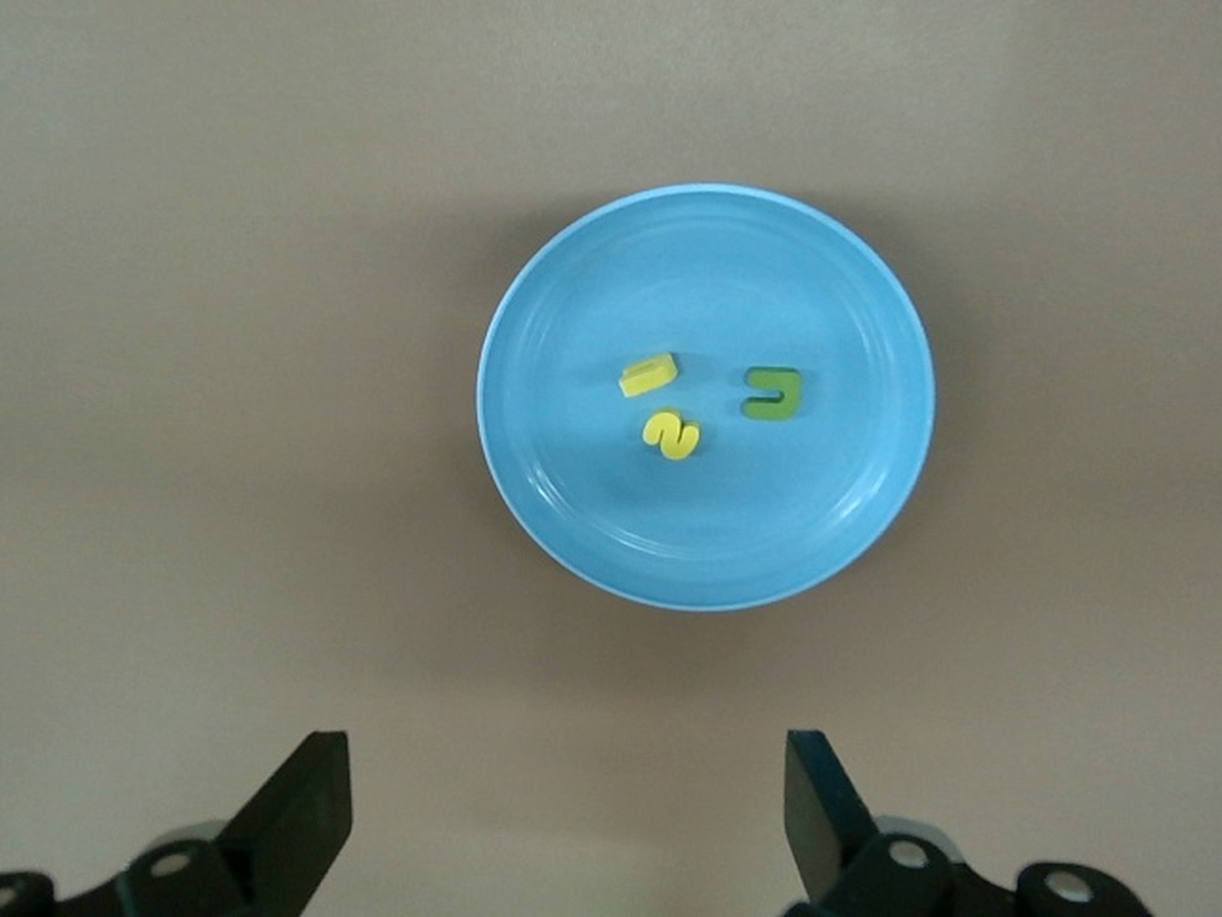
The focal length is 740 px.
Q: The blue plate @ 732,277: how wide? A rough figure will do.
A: 20 cm
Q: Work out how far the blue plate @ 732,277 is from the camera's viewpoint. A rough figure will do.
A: 31 cm
